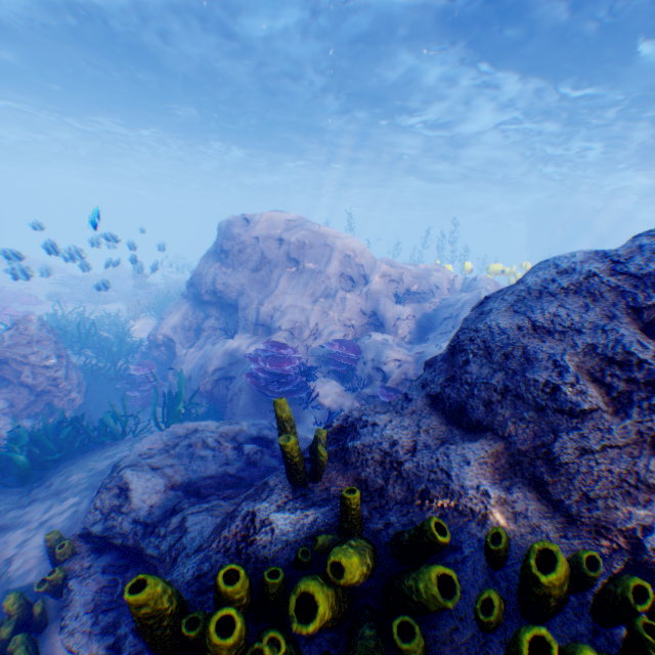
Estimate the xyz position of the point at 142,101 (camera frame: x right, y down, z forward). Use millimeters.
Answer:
(-11845, -14470, 21000)

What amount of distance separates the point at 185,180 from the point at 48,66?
30.5 meters

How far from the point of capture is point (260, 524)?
6.97 feet

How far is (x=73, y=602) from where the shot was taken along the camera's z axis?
295 centimetres

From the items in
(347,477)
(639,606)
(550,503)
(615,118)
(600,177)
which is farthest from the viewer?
(600,177)

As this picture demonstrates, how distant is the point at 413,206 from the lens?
159 feet

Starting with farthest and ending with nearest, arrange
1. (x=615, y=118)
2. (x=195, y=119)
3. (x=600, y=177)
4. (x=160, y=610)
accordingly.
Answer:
(x=600, y=177), (x=195, y=119), (x=615, y=118), (x=160, y=610)

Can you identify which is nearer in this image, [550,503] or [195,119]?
[550,503]

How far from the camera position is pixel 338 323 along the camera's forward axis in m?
9.51

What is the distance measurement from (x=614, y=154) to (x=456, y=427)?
28.9 m

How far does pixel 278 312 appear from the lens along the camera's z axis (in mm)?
9719

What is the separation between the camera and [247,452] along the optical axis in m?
4.35

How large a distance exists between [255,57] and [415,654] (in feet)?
64.1

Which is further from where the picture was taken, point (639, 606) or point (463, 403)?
point (463, 403)

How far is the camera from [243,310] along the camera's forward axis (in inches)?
404

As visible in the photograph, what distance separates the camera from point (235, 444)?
4426 mm

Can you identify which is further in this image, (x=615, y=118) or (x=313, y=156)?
(x=313, y=156)

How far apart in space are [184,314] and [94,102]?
2073 cm

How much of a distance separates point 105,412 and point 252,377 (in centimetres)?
308

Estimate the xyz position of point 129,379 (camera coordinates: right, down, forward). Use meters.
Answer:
(-5.86, 1.53, 9.70)

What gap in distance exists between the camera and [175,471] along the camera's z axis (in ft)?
13.2

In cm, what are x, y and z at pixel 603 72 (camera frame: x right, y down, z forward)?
(1127, -1043, 1338)

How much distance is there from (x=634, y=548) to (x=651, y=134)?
86.1ft
